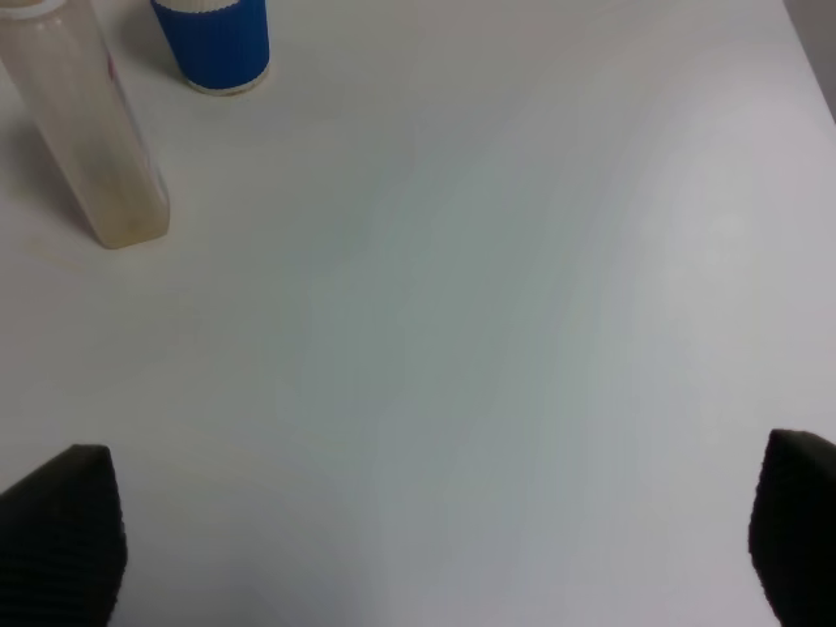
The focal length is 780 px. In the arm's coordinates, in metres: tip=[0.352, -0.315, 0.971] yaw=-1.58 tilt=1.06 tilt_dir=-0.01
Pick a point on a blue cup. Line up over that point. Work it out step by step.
Blue cup: at (216, 42)
Going straight down, the gripper lands: below the picture
Error right in the picture ≈ -0.118 m
Error up in the picture ≈ 0.361 m
Picture right, in the arm's axes = (cos(yaw), sin(yaw)) = (cos(-1.58), sin(-1.58)) = (-0.009, -1.000)
Picture up, in the arm's axes = (-sin(yaw), cos(yaw)) = (1.000, -0.009)
Move = error right * picture right + error up * picture up = -0.118 * (-0.009, -1.000) + 0.361 * (1.000, -0.009) = (0.362, 0.115) m
Goal = tip + move = (0.352, -0.315) + (0.362, 0.115) = (0.714, -0.200) m
Distance to move = sqrt(0.362^2 + 0.115^2) = 0.380 m
Lined up before the move (within 0.02 m)? 0.380 >= 0.02, so no
